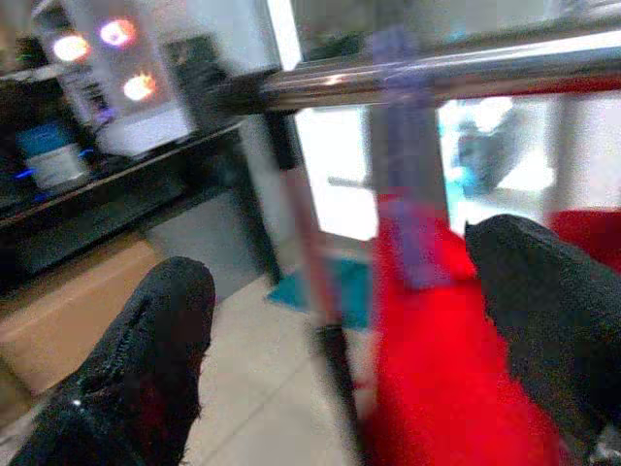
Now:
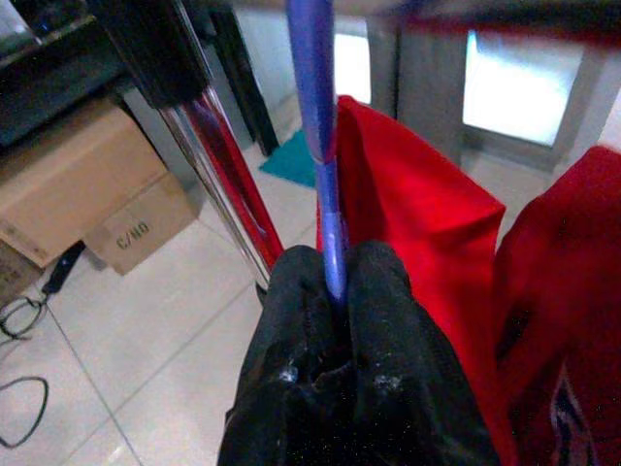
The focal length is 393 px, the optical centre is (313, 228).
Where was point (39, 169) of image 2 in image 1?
[61, 293]
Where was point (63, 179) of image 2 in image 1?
[82, 302]
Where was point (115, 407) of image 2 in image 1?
out of view
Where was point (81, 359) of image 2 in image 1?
out of view
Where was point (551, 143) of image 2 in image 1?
hidden
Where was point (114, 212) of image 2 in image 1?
hidden
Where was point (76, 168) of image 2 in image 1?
[96, 292]
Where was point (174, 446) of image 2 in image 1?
out of view
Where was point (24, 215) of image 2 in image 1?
[38, 337]
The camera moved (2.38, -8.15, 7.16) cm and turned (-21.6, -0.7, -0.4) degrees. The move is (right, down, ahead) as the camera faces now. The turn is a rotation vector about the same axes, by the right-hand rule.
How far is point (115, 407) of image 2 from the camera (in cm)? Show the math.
In image 1: out of view, so can't triangulate
Depth ~ 96.4 cm
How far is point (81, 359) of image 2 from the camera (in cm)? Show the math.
In image 1: out of view, so can't triangulate
Depth ~ 107.5 cm
